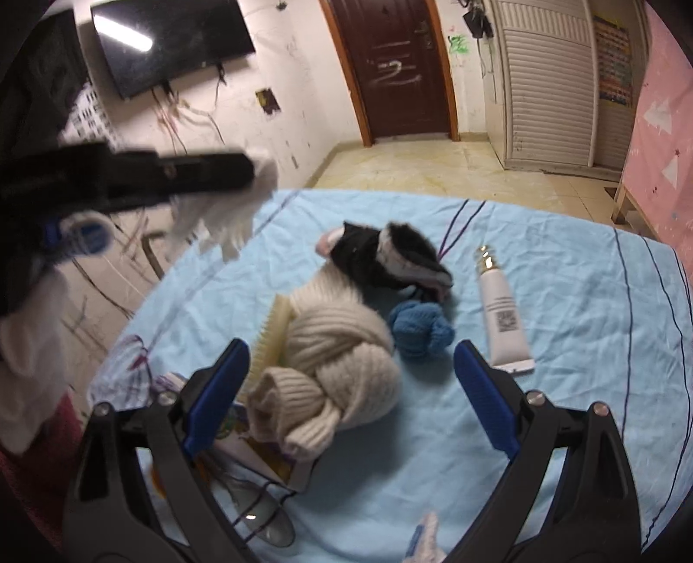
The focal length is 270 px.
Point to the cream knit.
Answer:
(342, 368)

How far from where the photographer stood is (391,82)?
1.869 m

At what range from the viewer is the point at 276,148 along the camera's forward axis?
1.574 m

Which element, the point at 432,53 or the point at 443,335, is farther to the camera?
the point at 432,53

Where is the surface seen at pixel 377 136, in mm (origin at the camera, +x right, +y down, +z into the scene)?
(249, -1315, 2316)

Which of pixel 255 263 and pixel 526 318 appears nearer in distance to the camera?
pixel 526 318

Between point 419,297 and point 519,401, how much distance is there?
10.3cm

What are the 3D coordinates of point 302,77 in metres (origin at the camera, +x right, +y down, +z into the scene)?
(-0.408, -1.648, 1.774)

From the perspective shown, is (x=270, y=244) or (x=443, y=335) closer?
(x=443, y=335)

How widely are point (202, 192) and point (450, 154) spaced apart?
7.236 feet

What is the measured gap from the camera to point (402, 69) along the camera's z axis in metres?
1.747

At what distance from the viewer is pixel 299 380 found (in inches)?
4.00

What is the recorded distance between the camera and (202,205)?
0.335ft

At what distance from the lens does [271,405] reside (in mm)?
97

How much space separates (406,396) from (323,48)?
2.552 meters

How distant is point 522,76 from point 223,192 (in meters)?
1.885

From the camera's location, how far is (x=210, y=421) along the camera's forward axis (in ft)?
0.206

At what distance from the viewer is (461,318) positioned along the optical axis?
6.22 inches
